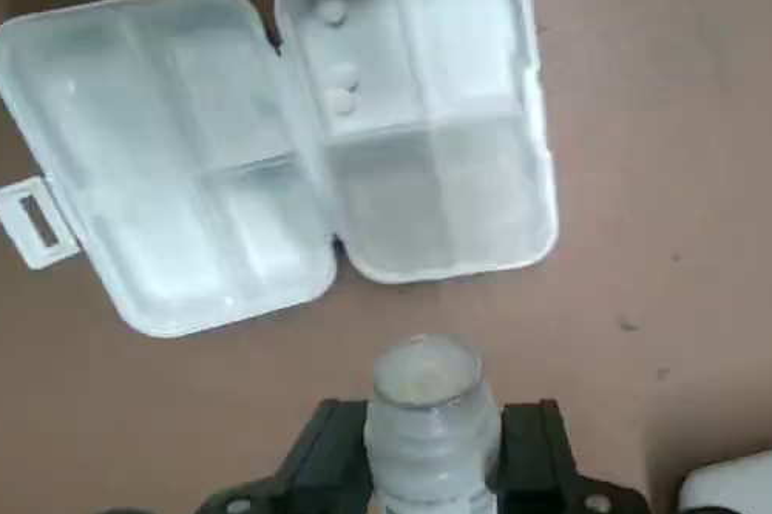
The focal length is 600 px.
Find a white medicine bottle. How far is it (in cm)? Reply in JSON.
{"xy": [433, 415], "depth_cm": 11.5}
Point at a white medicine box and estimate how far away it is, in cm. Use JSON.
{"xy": [210, 158], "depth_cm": 19.3}
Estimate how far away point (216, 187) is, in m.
0.20
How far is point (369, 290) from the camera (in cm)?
23.9
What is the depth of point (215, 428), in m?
0.26
